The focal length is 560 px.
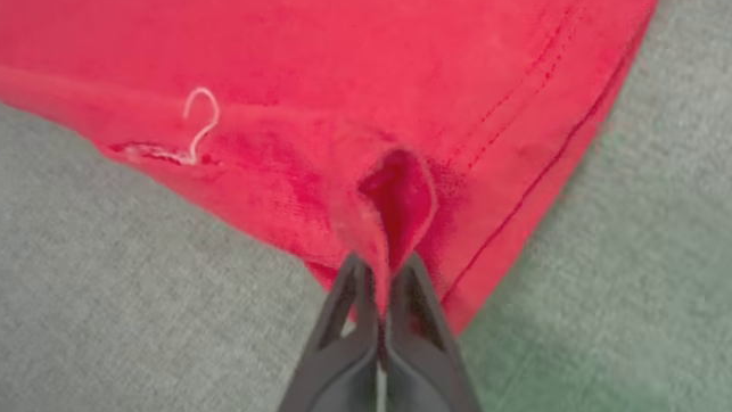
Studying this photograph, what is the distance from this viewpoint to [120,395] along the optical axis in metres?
0.142

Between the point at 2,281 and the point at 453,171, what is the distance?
137 mm

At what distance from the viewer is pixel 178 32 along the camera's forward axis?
0.159 m

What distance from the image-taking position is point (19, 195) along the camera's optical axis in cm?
17.5

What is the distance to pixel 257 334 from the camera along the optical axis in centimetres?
13.7

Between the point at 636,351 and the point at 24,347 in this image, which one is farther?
the point at 24,347

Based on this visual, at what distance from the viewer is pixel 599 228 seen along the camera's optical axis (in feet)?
0.409

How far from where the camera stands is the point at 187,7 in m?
0.161

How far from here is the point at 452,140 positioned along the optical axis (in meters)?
0.126

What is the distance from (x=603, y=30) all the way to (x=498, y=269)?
0.200ft

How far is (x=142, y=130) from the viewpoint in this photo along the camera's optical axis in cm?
14.5

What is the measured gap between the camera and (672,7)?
0.135 metres

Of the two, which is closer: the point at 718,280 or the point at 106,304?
the point at 718,280

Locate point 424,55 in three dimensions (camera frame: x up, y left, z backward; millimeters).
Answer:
(37, -14, -136)

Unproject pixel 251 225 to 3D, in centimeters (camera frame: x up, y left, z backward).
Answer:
(-0.5, 2.8, -13.8)

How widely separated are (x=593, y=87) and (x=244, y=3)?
0.097 meters

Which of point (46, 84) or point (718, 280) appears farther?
point (46, 84)

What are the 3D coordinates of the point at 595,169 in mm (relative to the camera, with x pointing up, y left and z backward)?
(8, -53, -128)

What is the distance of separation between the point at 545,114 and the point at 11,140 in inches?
6.53

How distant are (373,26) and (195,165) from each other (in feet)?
0.188

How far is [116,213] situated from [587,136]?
0.127 meters
